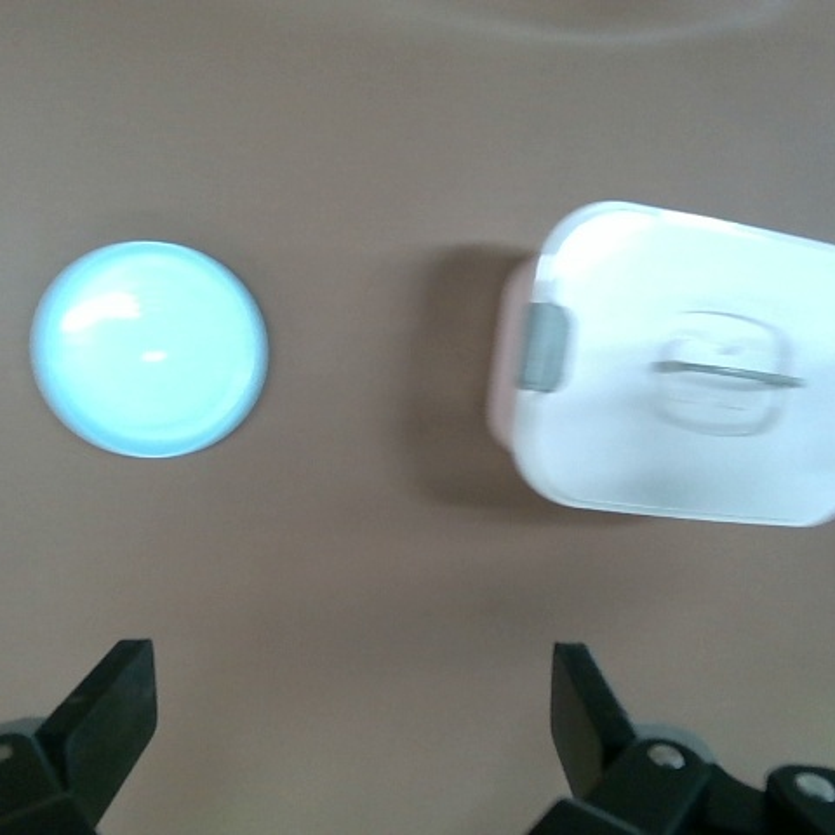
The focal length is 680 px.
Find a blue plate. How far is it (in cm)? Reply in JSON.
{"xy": [148, 334], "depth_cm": 58.8}
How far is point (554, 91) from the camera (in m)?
0.641
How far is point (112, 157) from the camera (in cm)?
57.1
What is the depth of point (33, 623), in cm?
60.2
